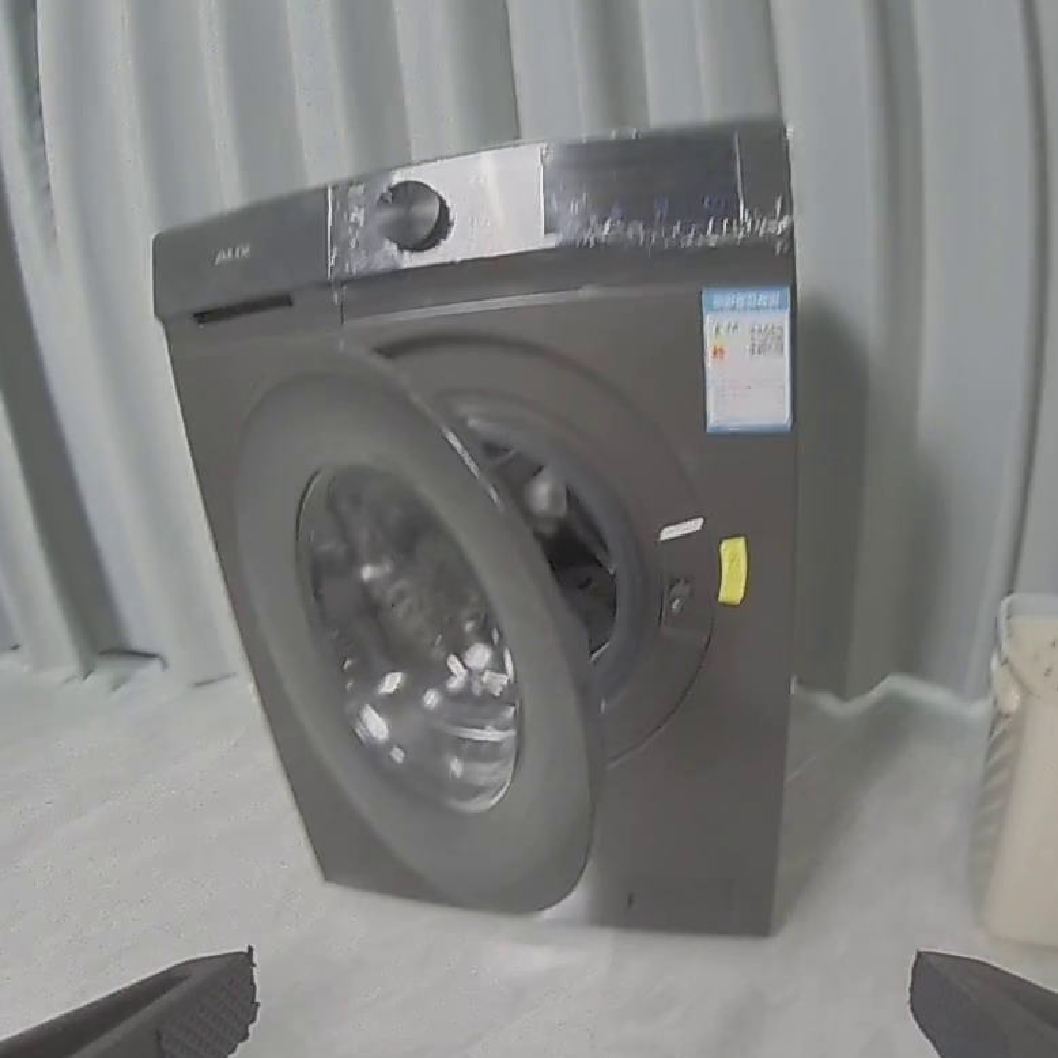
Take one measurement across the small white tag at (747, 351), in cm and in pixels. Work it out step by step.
Actual size ≈ 11.3 cm
Edge pixels: (746, 289), (749, 432)
Size in the image = √((749 - 746)² + (432 - 289)²) = 143 px
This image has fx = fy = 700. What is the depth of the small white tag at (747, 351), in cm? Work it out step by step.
Distance from the camera = focal length × actual size / size in the image = 700 × 11.3 / 143 = 55.3 cm
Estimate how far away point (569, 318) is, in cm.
54.5
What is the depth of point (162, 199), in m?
1.08
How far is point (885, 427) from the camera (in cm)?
106.0
